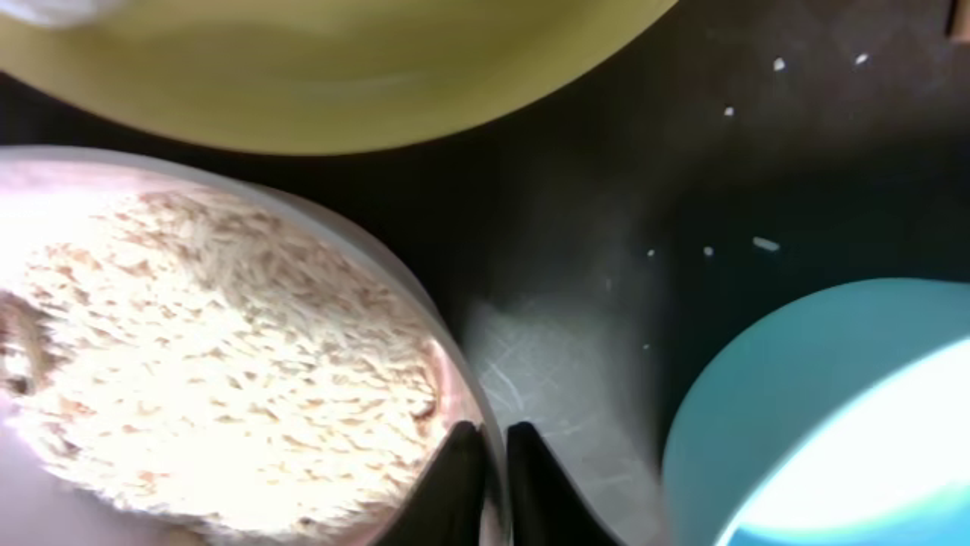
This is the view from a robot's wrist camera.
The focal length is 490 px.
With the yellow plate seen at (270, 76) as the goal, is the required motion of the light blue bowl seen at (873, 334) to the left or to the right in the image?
left
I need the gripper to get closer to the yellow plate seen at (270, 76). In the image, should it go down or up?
up
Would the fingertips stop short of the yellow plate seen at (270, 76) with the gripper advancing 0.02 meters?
yep
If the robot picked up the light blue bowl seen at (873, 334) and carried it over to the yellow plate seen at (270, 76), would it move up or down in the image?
up
